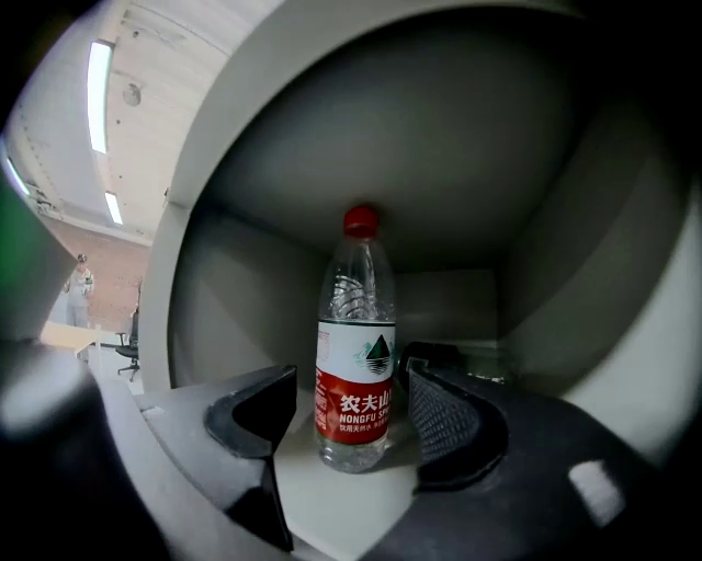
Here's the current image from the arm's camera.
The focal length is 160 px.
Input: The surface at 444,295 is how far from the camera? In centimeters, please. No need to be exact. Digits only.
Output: 32
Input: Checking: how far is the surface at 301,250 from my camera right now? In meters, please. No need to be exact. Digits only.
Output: 0.24
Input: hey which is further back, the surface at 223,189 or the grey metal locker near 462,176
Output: surface at 223,189
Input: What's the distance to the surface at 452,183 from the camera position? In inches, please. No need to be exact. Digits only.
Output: 4
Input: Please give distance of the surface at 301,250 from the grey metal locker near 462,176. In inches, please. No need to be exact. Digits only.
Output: 9
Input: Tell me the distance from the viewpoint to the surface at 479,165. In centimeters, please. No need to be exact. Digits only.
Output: 8
